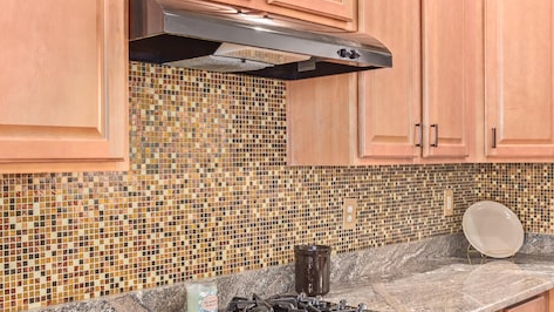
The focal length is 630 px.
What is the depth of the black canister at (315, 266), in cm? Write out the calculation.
Endpoints: (312, 243), (312, 296)
True span ≈ 19.1 cm
Apparent span = 296 - 243 = 53 px
Depth = focal length · true span / apparent span = 630 · 19.1 / 53 = 227.0 cm
